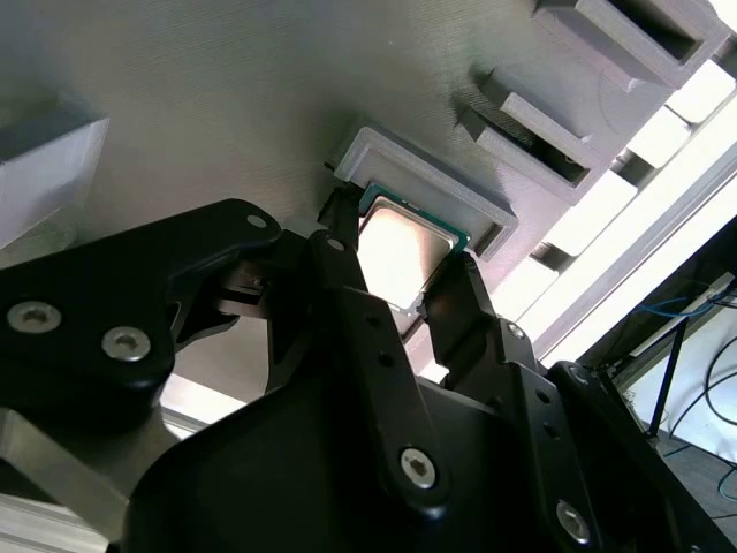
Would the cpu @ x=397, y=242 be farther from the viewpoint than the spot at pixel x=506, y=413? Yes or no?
yes

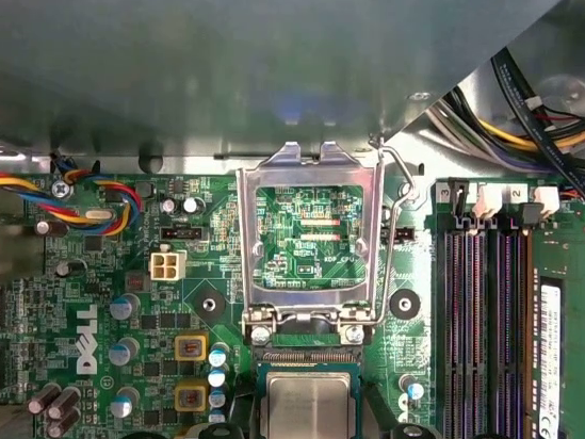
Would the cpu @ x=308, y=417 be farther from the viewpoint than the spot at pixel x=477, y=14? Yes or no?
yes

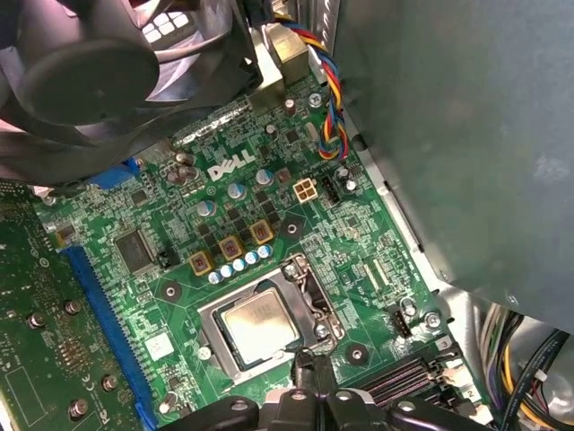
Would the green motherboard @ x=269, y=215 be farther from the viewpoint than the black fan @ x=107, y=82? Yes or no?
yes

